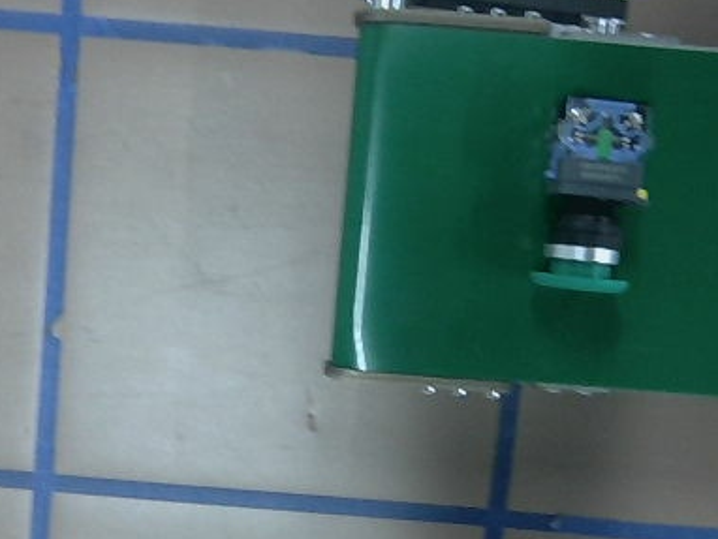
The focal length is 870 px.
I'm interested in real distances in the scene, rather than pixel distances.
As the crow flies, point (369, 286) to point (515, 53) is 11.6 cm.
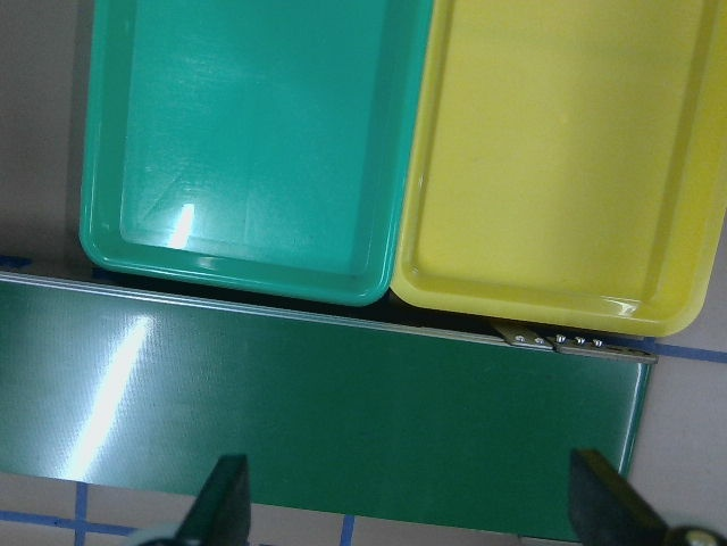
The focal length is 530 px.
As the crow flies, point (84, 390) to point (665, 264) is 47.5 cm.
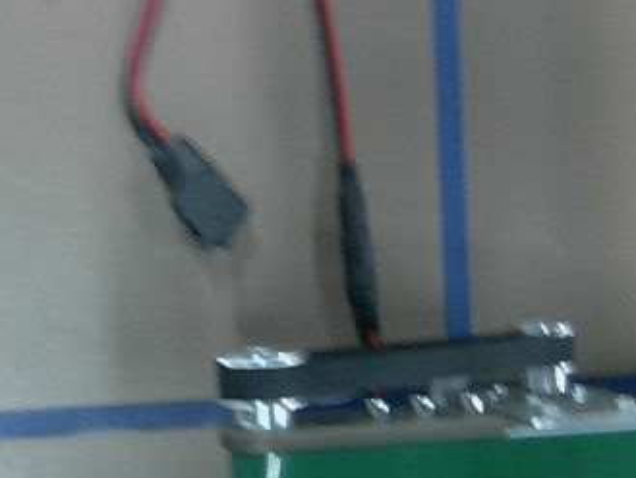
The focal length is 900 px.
As the crow flies, point (47, 312) to point (113, 389) is 3.5 cm.
